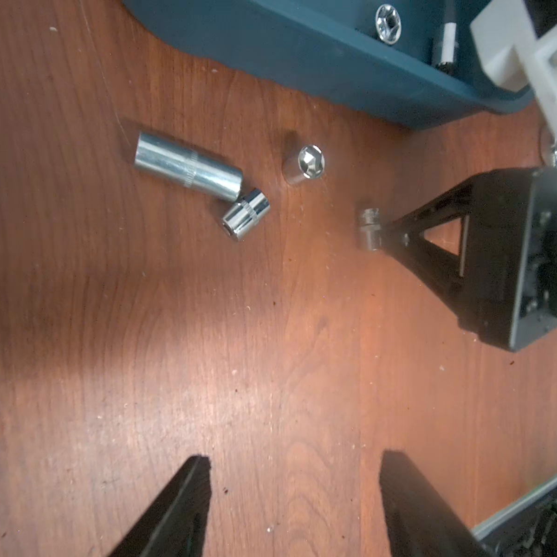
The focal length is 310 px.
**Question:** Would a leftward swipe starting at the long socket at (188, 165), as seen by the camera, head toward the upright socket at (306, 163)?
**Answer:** no

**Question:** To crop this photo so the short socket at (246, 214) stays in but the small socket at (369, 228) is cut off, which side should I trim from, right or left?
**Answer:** right

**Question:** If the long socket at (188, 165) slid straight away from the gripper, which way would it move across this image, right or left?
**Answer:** left

